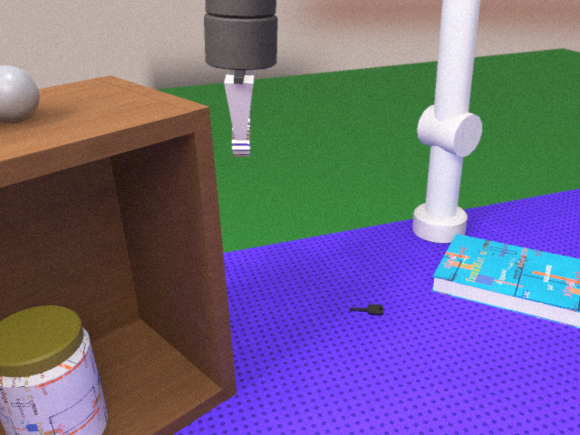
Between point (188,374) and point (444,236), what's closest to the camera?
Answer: point (188,374)
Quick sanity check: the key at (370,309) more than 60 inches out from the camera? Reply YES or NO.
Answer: NO
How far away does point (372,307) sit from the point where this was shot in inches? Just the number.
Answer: 26.4
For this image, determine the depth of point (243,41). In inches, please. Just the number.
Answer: 19.5
